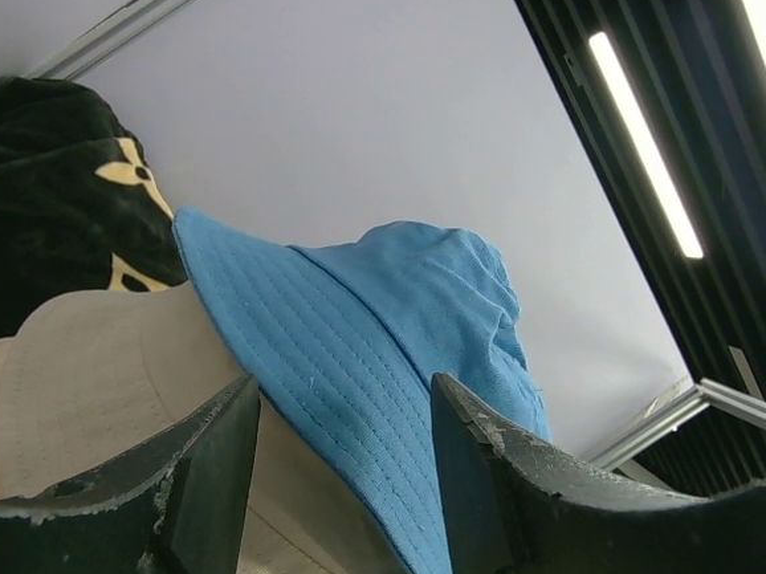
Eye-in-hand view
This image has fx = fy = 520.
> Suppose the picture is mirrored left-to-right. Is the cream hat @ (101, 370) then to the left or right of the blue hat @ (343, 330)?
right
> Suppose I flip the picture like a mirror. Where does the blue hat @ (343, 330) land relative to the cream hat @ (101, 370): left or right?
left
